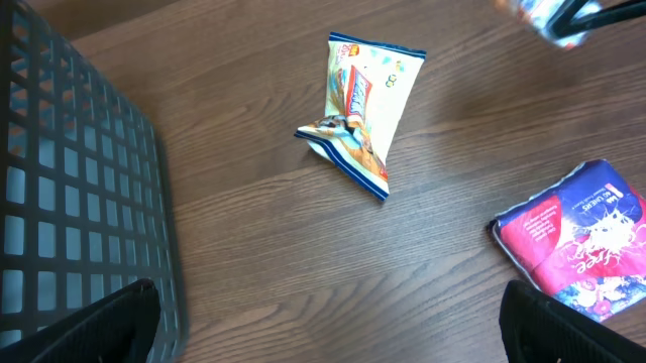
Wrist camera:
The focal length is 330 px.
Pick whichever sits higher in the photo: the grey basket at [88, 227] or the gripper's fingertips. the grey basket at [88, 227]
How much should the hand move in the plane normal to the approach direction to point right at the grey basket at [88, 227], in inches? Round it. 8 inches left, 3 inches down
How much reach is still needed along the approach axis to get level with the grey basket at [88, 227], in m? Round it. 0.16 meters
